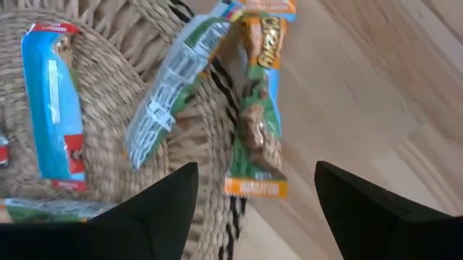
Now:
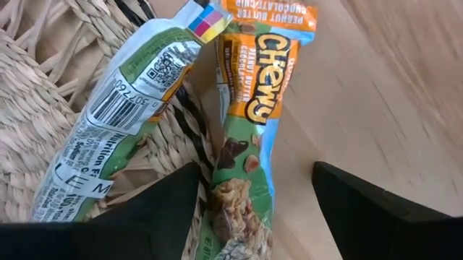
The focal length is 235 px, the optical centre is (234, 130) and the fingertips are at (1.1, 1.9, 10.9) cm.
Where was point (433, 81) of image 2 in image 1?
[376, 38]
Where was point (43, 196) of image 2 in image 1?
[140, 124]
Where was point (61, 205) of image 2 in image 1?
[149, 129]
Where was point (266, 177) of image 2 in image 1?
[274, 106]
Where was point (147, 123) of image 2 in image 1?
[198, 76]
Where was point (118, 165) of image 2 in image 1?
[180, 106]
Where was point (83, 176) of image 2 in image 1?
[162, 110]
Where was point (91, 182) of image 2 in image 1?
[166, 115]
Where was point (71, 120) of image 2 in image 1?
[143, 87]
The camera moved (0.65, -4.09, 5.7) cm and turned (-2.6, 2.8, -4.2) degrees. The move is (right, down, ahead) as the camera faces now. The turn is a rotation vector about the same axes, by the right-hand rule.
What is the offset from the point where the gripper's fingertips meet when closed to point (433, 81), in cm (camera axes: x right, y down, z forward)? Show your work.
Match in image 1: (376, 38)
Lens distortion: small
Without the rotation = (376, 38) rotated by (2.6, -2.8, 4.2) degrees = (370, 39)
Disparity in x = 370 - 433 = -63 px
Pixels from centre = 370 - 234 = 136 px
Depth = (focal length * move right - pixels from centre * move ahead) / disparity = (235 * 0.65 - 136 * 5.7) / (-63) = (152.75 - 775.2) / (-63) = -622.45 / (-63) = 9.9 cm
Right of the camera = (x - centre x) * depth / focal length = (433 - 234) * 9.9 / 235 = 8.4 cm
Down from the camera = (y - centre y) * depth / focal length = (81 - 130) * 9.9 / 235 = -2.1 cm
Offset = (right, down, depth) - fingertips = (8.4, -2.1, 9.9) - (1.1, 1.9, 10.9) = (7.3, -4.0, -1.0) cm
Between the fingers? no
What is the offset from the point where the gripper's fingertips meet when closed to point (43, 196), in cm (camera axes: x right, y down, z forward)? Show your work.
Match in image 1: (140, 124)
Lens distortion: small
Without the rotation = (140, 124) rotated by (2.6, -2.8, 4.2) degrees = (127, 106)
Disparity in y = 106 - 196 = -90 px
Pixels from centre = 106 - 130 = -24 px
Depth = (focal length * move down - pixels from centre * move ahead) / disparity = (235 * (-4.09) - (-24) * 5.7) / (-90) = (-961.15 - (-136.8)) / (-90) = -824.35 / (-90) = 9.2 cm
Right of the camera = (x - centre x) * depth / focal length = (43 - 234) * 9.2 / 235 = -7.5 cm
Down from the camera = (y - centre y) * depth / focal length = (196 - 130) * 9.2 / 235 = 2.6 cm
Offset = (right, down, depth) - fingertips = (-7.5, 2.6, 9.2) - (1.1, 1.9, 10.9) = (-8.6, 0.7, -1.7) cm
Between the fingers? no
